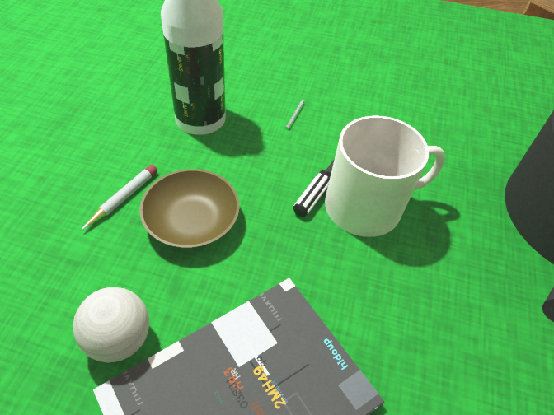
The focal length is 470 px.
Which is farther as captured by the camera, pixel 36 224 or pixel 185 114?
pixel 185 114

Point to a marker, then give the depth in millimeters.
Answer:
(123,194), 539 millimeters

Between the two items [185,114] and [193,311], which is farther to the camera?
[185,114]

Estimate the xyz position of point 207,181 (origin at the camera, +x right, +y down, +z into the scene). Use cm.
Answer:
(-8.3, -3.1, 55.3)

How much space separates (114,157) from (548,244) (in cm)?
51.7

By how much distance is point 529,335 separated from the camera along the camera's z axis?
0.480 metres

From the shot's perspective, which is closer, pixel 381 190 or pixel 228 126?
pixel 381 190

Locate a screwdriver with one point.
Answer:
(313, 192)

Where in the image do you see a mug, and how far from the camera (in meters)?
[372,193], 0.481 meters

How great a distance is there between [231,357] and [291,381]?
0.059 meters

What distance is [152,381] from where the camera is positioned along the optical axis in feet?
1.354

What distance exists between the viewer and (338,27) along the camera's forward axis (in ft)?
2.633

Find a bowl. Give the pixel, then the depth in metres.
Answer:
[189,207], 0.543 metres

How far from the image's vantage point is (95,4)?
80.6 centimetres

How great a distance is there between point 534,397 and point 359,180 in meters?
0.254

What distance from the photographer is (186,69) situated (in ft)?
1.779

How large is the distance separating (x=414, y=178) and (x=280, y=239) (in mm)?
157

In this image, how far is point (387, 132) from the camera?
0.528 m

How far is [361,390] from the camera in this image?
423mm

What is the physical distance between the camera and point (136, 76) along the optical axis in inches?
27.19

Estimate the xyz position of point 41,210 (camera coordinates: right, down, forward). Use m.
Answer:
(-0.274, 0.003, 0.531)
